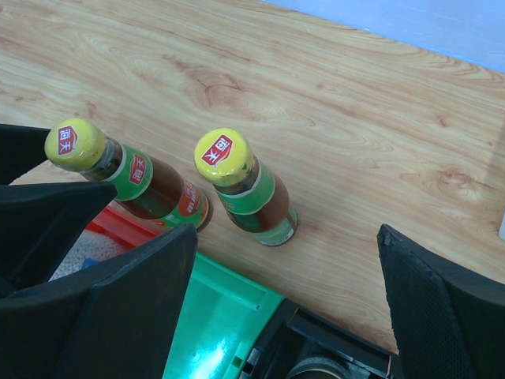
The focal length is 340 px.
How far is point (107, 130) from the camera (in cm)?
43.1
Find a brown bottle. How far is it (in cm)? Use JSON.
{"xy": [161, 199], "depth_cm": 28.0}
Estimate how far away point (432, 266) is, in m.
0.093
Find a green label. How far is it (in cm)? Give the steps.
Location: (245, 203)
Endpoints: (226, 208), (273, 175)
Apparent size = √((273 − 226)² + (208 − 175)²) = 57 px
Actual size ≈ 4.0 cm
Depth = focal length × actual size ÷ apparent size = 340 × 4.0 ÷ 57 = 23.9 cm
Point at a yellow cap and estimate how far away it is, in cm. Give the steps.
Location: (75, 140)
Endpoints: (52, 129), (98, 160)
Apparent size = √((98 − 52)² + (160 − 129)²) = 55 px
Actual size ≈ 3.3 cm
Depth = focal length × actual size ÷ apparent size = 340 × 3.3 ÷ 55 = 20.4 cm
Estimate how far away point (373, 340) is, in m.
0.324
